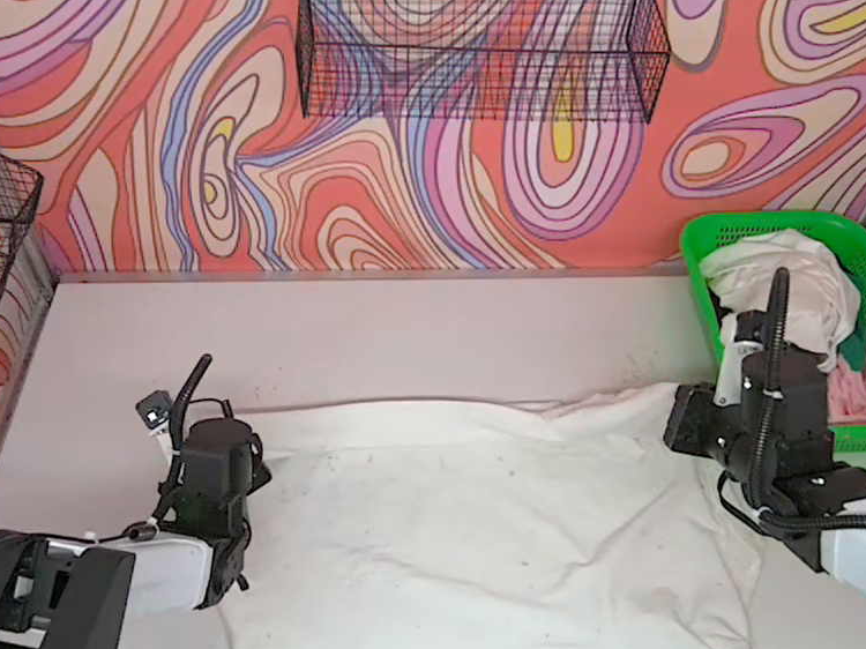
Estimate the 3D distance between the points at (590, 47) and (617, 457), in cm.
50.2
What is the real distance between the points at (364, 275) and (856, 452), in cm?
70.6
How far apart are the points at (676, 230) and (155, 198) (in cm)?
72.8
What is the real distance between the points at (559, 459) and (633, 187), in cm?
41.0
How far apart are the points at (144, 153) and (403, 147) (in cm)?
34.3
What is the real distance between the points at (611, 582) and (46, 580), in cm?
60.7
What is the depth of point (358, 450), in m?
1.030
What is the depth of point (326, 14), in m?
0.997
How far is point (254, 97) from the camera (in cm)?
107.0
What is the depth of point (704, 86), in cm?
105.1
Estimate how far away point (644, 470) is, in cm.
101.8
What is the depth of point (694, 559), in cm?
94.4
